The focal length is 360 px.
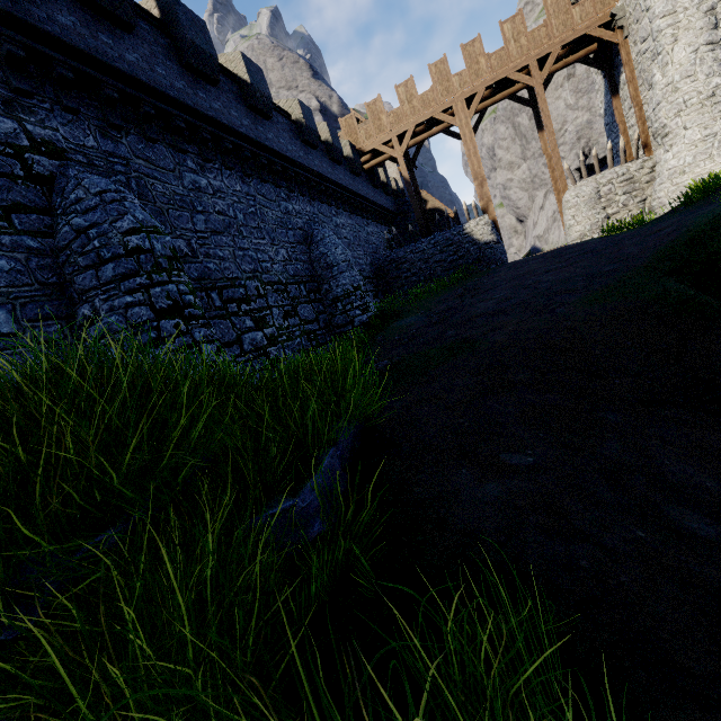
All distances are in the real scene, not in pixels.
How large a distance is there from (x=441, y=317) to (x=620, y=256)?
5111 mm

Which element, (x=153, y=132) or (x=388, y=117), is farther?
(x=388, y=117)

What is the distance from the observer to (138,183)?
9.02 meters

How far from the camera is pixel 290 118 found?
1650 centimetres

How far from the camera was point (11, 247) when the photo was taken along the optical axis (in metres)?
6.36

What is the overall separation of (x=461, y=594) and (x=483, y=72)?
1003 inches

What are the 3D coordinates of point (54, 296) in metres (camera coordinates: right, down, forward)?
(-5.74, -1.19, 6.76)

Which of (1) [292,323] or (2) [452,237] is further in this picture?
(2) [452,237]

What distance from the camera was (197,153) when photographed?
11250 mm

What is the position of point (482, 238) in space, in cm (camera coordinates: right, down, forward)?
(716, -716, 2112)

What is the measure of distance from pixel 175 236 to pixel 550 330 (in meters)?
9.44

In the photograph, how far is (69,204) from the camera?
23.0ft

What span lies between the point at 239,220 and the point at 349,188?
37.3 feet

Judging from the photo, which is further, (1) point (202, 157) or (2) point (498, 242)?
(2) point (498, 242)

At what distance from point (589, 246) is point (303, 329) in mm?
11462

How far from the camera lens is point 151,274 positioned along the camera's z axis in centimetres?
723

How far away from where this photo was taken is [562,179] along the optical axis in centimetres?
1975

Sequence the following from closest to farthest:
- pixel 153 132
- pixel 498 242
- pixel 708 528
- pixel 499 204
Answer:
pixel 708 528, pixel 153 132, pixel 498 242, pixel 499 204

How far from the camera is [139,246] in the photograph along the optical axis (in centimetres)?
716

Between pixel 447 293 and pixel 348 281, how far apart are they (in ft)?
14.7

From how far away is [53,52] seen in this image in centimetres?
746

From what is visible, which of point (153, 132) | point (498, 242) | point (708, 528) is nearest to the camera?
point (708, 528)

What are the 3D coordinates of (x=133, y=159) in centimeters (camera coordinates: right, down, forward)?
(-572, -506, 908)
